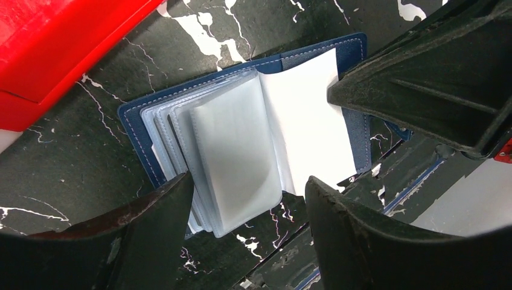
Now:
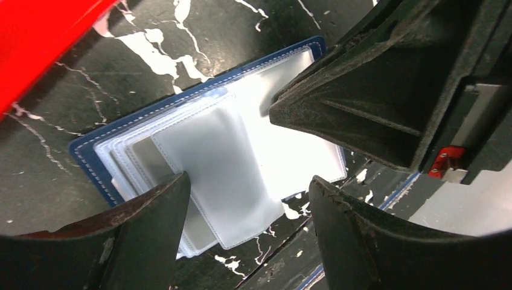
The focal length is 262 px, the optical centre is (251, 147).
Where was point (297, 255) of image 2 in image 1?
[311, 244]
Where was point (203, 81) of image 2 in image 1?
[242, 63]
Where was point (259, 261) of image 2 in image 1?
[276, 245]
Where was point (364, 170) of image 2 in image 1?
[379, 164]
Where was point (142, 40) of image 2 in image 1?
[194, 22]
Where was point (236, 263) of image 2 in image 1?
[255, 244]
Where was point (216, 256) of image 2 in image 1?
[238, 235]
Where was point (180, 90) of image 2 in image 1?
[220, 69]
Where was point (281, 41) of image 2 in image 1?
[314, 33]
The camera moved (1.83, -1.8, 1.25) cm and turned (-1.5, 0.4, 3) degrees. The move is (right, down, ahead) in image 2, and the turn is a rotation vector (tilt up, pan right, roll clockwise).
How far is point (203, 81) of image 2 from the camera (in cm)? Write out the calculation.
Same point in image 1: (242, 63)
Lens distortion: small
Corrected for the turn = (242, 63) rotated by (1.5, -0.4, -3) degrees = (235, 56)
Parallax in x = 235 - 203 = 32 px
Pixels from centre = 235 - 251 = -16 px
Depth = (focal length · move right - pixels from centre · move ahead) / parallax = (262 · 1.83 - (-16) · 1.25) / 32 = (479.46 - (-20)) / 32 = 499.46 / 32 = 15.6 cm
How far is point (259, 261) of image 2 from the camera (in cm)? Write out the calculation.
Same point in image 1: (276, 245)
Lens distortion: small
Corrected for the turn = (276, 245) rotated by (1.5, -0.4, -3) degrees = (279, 236)
Parallax in y = 236 - 261 = -25 px
Pixels from centre = 236 - 147 = 89 px
Depth = (focal length · move down - pixels from centre · move ahead) / parallax = (262 · (-1.8) - 89 · 1.25) / (-25) = (-471.6 - 111.25) / (-25) = -582.85 / (-25) = 23.3 cm
